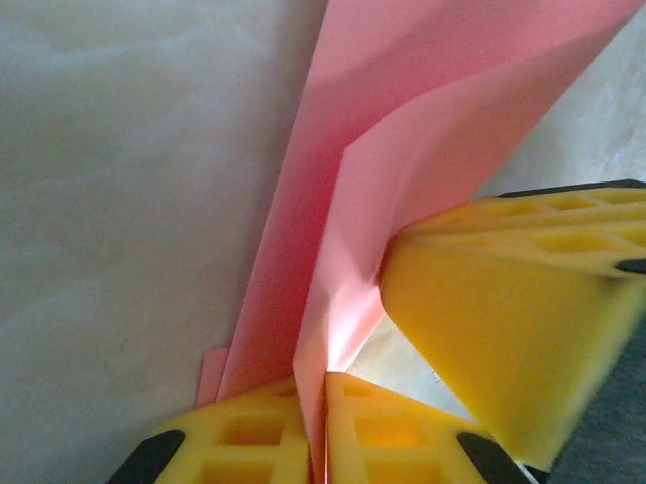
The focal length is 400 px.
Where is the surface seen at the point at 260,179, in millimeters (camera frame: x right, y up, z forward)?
(-10, 11, 69)

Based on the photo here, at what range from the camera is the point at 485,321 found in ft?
0.208

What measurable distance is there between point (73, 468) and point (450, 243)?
72 millimetres

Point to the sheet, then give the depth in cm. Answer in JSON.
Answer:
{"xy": [404, 151], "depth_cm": 7.7}

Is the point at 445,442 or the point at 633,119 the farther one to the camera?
the point at 633,119

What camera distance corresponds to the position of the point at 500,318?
61 mm

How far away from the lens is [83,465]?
6.3 cm

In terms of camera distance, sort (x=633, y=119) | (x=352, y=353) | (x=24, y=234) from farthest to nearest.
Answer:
(x=633, y=119) → (x=352, y=353) → (x=24, y=234)

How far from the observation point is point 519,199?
95 mm

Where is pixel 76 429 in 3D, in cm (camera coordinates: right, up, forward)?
(-3.7, -2.8, 6.0)

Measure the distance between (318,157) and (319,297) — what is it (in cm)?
2.6

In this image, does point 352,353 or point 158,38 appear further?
point 352,353

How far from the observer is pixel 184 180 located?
0.197 feet

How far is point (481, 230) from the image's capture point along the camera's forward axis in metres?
0.076

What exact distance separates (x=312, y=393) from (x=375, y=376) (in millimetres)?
41

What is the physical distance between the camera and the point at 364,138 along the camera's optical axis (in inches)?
2.74

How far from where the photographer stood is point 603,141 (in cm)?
17.7
